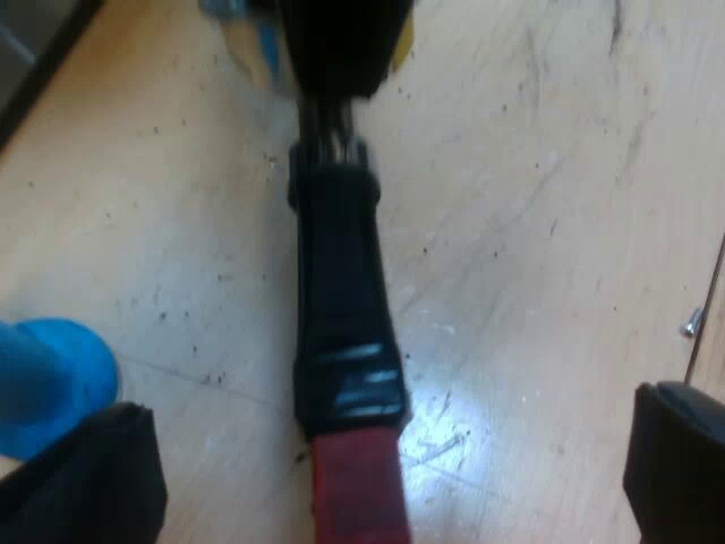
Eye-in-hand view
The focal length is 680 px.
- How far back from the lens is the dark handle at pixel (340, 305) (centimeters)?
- 16 cm.
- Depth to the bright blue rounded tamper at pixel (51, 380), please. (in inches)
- 9 in.
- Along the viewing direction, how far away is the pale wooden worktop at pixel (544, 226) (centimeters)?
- 28 cm.
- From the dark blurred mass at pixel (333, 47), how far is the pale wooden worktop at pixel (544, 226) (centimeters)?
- 15 cm.
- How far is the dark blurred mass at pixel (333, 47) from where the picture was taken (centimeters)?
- 15 cm.
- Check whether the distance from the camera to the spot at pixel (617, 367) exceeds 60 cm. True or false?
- False.
